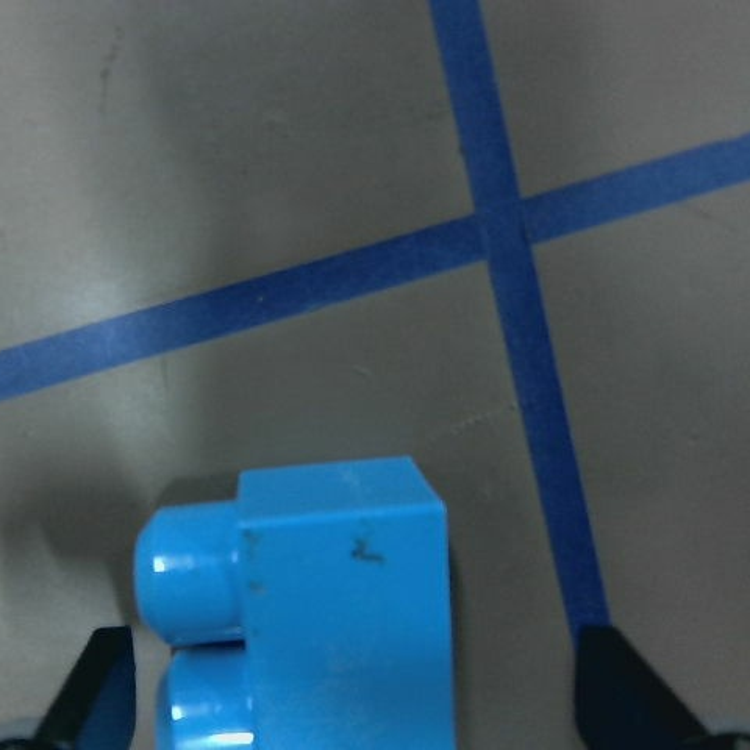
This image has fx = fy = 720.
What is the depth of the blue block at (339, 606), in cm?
13.6
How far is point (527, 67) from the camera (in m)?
0.150
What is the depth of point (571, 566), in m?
0.170
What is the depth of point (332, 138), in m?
0.150
